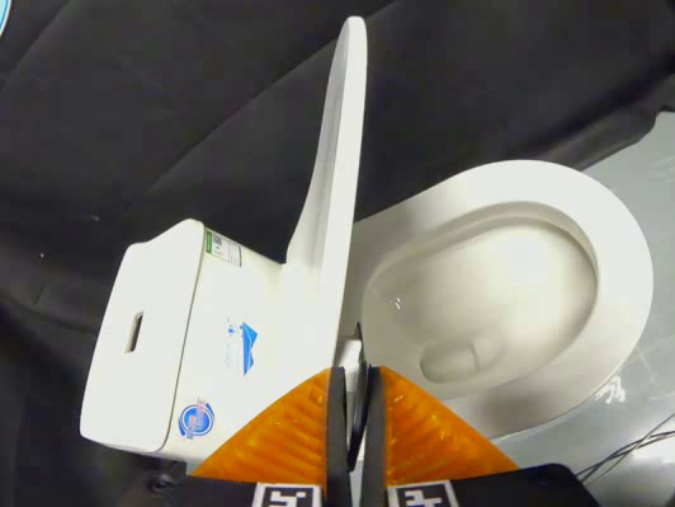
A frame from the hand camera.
camera proximity the black cloth booth wall at (245,27) vs the white ceramic tank at (175,346) - The white ceramic tank
Euclidean pixel (445,78)–the white ceramic tank at (175,346) - 0.640 meters
camera-to-pixel (156,300) distance - 0.521 meters
pixel (180,388) distance from lens - 0.419 meters
3D dist the black cloth booth wall at (245,27) to pixel (182,273) - 0.435 meters
